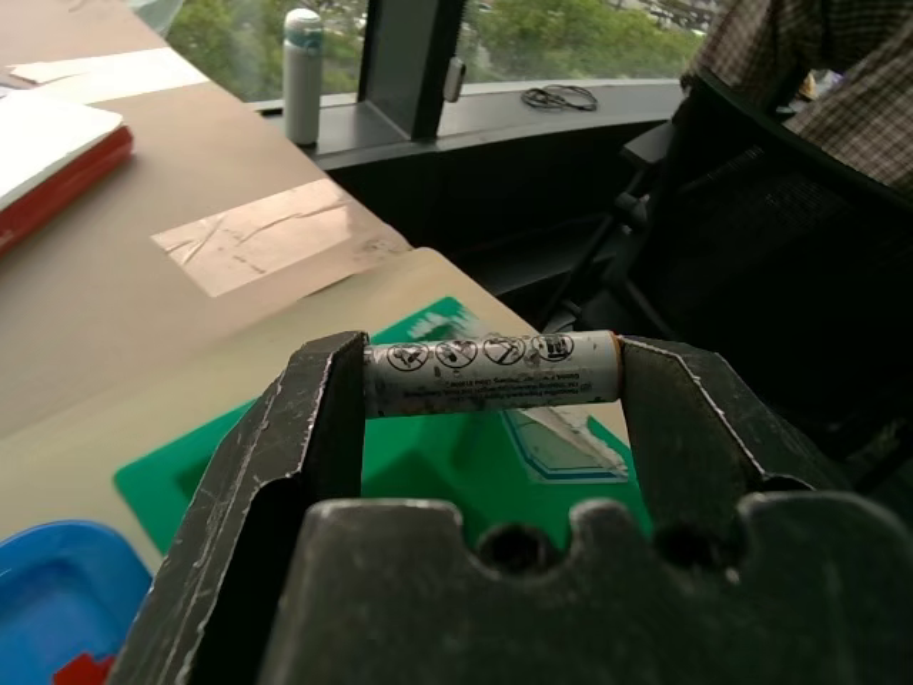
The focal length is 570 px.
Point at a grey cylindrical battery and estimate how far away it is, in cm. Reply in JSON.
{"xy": [494, 374], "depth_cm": 10.3}
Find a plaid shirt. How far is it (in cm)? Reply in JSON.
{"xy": [862, 117], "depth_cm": 65.0}
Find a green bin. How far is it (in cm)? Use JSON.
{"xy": [164, 480], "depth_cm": 14.2}
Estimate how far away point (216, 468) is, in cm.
6.5
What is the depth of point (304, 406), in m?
0.072
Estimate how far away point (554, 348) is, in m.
0.105
